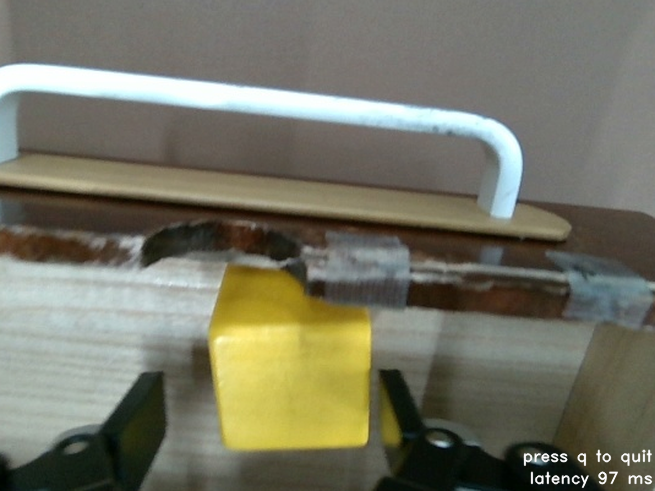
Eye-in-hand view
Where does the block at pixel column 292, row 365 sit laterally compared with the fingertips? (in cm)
0.7 centimeters right.
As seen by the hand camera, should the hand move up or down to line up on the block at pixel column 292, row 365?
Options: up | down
up
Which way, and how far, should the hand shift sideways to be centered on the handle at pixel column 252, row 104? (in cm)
0.3 centimeters left.
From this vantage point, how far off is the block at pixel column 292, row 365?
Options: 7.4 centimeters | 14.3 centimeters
14.3 centimeters
